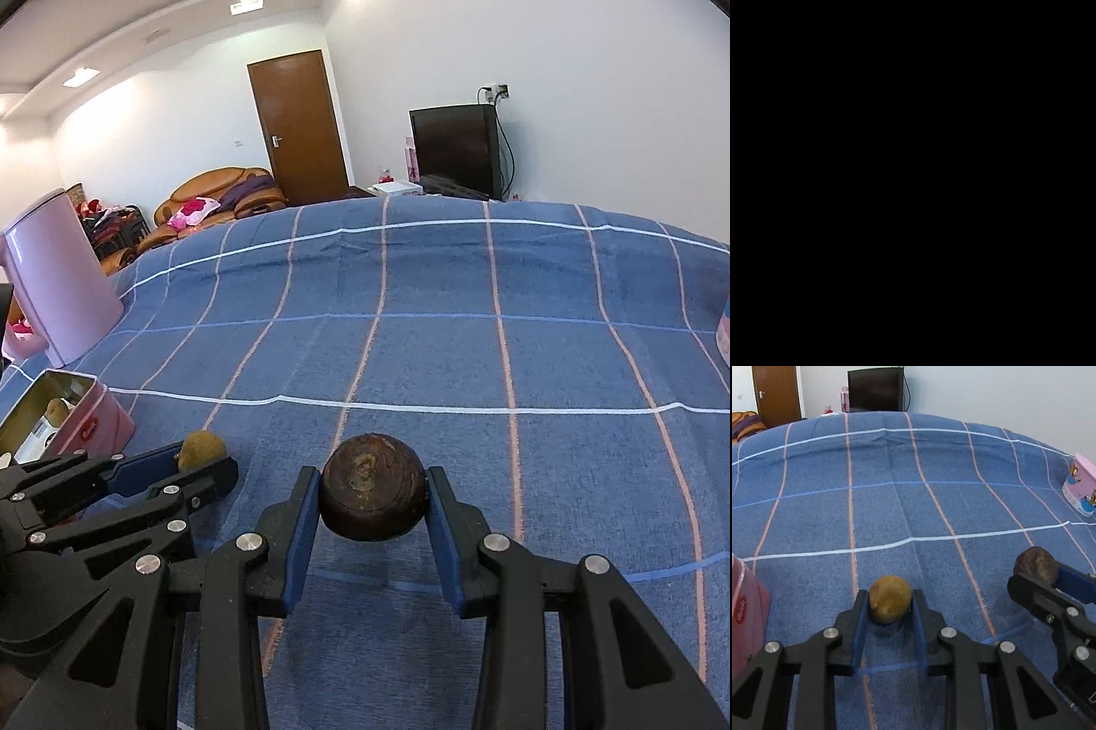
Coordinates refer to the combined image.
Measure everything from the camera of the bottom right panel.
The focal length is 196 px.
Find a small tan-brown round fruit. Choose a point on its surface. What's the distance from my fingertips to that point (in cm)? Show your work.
Where the fingertips would meet: at (889, 597), depth ≈ 13.1 cm
Small tan-brown round fruit: at (890, 598), depth ≈ 10.5 cm
Forward = object depth - fingertip depth = 10.5 - 13.1 = -2.6 cm
Right of the fingertips ≈ 0.0 cm
Down from the fingertips ≈ -0.6 cm
Total distance = √(forward² + right² + down²) = √((-2.6)² + 0.0² + (-0.6)²) = 2.7 cm
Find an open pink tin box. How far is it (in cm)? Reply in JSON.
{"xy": [735, 606], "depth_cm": 8.1}
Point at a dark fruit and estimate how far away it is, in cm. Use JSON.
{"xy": [1036, 566], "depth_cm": 9.8}
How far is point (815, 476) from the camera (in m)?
0.221
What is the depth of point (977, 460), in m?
0.249
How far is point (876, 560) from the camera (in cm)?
14.9
